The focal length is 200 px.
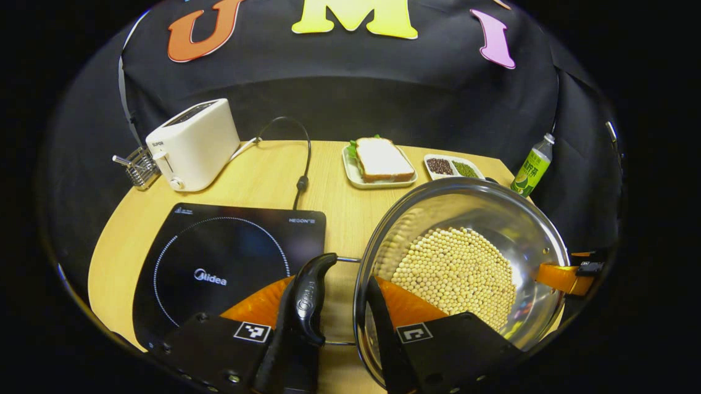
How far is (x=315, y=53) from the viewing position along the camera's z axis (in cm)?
36.0

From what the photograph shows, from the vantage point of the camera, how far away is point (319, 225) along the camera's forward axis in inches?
9.46

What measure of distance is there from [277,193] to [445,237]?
27.8cm

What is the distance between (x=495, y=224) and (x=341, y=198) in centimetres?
25.0

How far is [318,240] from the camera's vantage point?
0.738 ft

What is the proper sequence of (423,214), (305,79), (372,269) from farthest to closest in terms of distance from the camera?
1. (305,79)
2. (423,214)
3. (372,269)

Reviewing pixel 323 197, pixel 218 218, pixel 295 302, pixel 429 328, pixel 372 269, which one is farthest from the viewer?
pixel 323 197

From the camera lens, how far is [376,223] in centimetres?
30.4

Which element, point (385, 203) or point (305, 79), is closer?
point (385, 203)

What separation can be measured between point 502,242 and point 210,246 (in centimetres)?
38.5

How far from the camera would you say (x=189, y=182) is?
0.942 ft

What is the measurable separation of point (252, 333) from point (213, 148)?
40.0cm

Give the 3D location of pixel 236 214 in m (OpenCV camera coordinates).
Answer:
(-0.155, 0.028, 0.236)

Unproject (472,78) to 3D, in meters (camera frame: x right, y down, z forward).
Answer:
(0.369, -0.394, 0.395)

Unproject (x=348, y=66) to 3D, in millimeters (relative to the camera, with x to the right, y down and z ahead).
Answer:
(1, -373, 394)

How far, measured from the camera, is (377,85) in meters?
0.43

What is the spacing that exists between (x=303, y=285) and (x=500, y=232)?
10.08 inches

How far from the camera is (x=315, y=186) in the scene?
356 millimetres

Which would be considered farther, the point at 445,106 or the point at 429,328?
the point at 445,106

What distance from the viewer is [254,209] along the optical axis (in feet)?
0.81

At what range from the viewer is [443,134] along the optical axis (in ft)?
1.80

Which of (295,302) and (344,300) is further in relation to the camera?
(344,300)

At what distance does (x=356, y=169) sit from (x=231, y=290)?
32.0 centimetres
